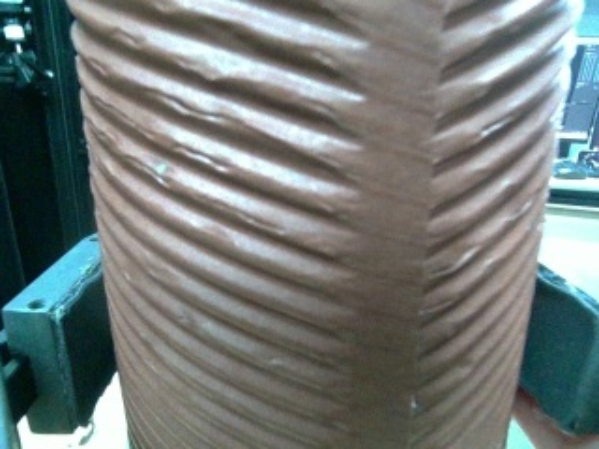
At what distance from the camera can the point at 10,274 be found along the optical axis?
1.075 meters

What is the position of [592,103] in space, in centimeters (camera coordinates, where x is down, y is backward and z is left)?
(-43.6, -154.1, -105.4)

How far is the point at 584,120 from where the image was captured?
1560mm

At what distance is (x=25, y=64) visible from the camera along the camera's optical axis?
100.8 cm

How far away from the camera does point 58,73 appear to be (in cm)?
104.6

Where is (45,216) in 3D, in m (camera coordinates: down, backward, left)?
(-0.025, -1.166, 0.765)

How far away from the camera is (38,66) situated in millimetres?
1030

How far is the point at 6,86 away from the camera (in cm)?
100.7

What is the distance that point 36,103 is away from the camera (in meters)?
1.090

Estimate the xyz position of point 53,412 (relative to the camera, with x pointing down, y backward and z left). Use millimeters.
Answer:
(33, -68, 43)

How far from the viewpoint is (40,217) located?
1.149 m

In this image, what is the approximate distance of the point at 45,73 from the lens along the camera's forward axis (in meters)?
1.039
